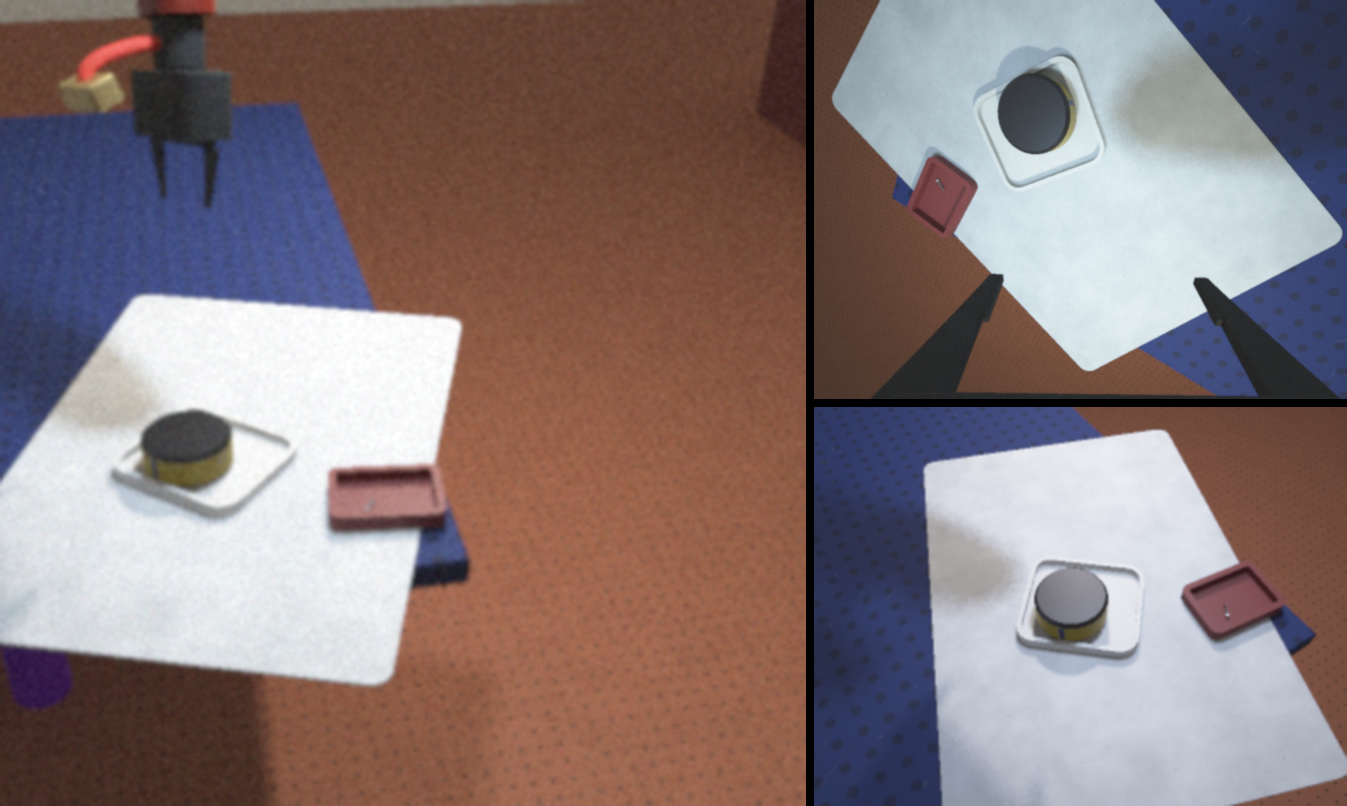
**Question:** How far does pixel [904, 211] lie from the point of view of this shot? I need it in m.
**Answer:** 1.32

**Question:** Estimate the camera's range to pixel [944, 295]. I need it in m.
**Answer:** 1.43

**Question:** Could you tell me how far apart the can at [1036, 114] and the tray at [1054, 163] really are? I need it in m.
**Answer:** 0.07

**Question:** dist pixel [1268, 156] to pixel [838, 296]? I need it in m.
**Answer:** 2.31

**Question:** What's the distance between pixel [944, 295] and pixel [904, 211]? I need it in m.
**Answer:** 0.51

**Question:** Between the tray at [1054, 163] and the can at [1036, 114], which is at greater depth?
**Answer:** tray

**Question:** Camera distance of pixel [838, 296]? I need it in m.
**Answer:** 1.64

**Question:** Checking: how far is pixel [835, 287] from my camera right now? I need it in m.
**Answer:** 1.62

